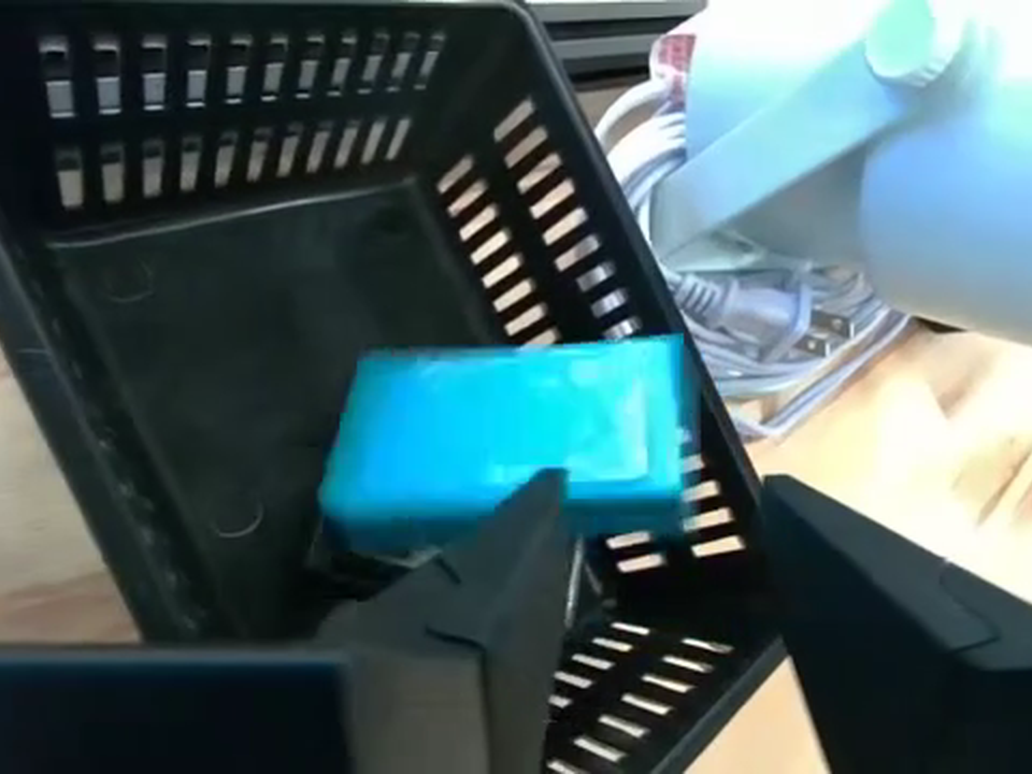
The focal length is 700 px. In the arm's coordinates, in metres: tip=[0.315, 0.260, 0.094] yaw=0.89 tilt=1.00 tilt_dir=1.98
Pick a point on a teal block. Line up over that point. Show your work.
Teal block: at (499, 428)
Going straight down, the gripper lands at: (621, 532)
Error right in the image ~ -0.016 m
Error up in the image ~ 0.020 m
Image right, in the arm's axes = (cos(yaw), sin(yaw)) = (cos(0.89), sin(0.89)) = (0.629, 0.777)
Image up, in the arm's axes = (-sin(yaw), cos(yaw)) = (-0.777, 0.629)
Move = error right * image right + error up * image up = -0.016 * (0.629, 0.777) + 0.020 * (-0.777, 0.629) = (-0.026, 0.000) m
Target = tip + move = (0.315, 0.260) + (-0.026, 0.000) = (0.289, 0.260) m
Distance to move = sqrt((-0.026)**2 + 0.000**2) = 0.026 m
Lined up before moving (within 0.02 m)? 0.026 >= 0.02, so no
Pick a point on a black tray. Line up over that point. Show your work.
Black tray: at (168, 323)
Going straight down, the gripper lands at: (621, 532)
Error right in the image ~ -0.072 m
Error up in the image ~ 0.043 m
Image right, in the arm's axes = (cos(yaw), sin(yaw)) = (cos(0.89), sin(0.89)) = (0.629, 0.777)
Image up, in the arm's axes = (-sin(yaw), cos(yaw)) = (-0.777, 0.629)
Move = error right * image right + error up * image up = -0.072 * (0.629, 0.777) + 0.043 * (-0.777, 0.629) = (-0.079, -0.029) m
Target = tip + move = (0.315, 0.260) + (-0.079, -0.029) = (0.236, 0.231) m
Distance to move = sqrt((-0.079)**2 + (-0.029)**2) = 0.084 m
Lined up before moving (within 0.02 m)? 0.084 >= 0.02, so no
